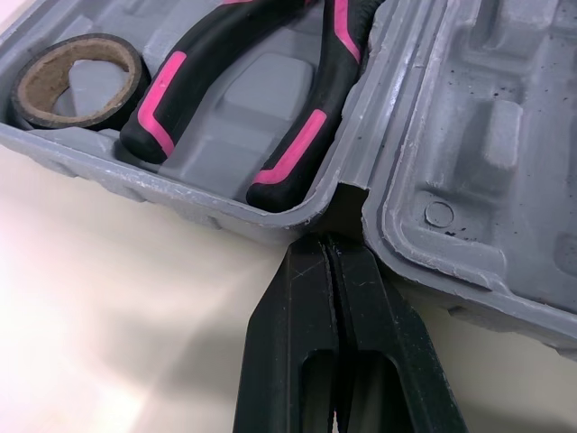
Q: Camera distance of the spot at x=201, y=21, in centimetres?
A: ~11 cm.
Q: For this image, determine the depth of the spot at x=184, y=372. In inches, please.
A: ~3 in.
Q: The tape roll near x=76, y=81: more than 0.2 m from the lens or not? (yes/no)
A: No.
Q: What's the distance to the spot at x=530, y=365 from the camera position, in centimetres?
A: ~8 cm.
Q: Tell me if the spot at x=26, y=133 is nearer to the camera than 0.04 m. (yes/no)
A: No.
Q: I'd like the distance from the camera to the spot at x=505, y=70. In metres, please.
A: ~0.10 m.
